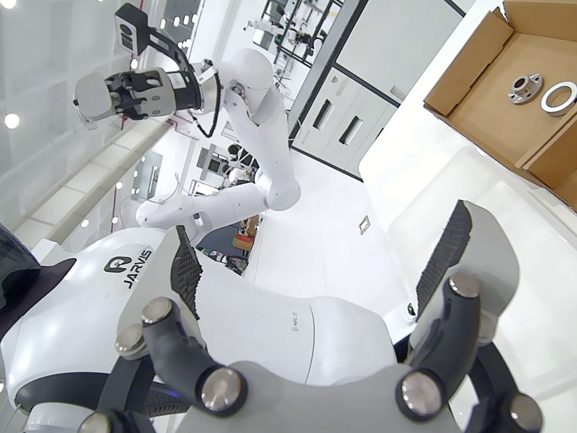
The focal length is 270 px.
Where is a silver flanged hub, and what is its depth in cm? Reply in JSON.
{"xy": [527, 86], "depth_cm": 41.3}
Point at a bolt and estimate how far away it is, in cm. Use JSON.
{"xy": [93, 432], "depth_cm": 5.6}
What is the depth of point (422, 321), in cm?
7.9
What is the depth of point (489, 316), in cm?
7.5
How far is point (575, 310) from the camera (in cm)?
27.7
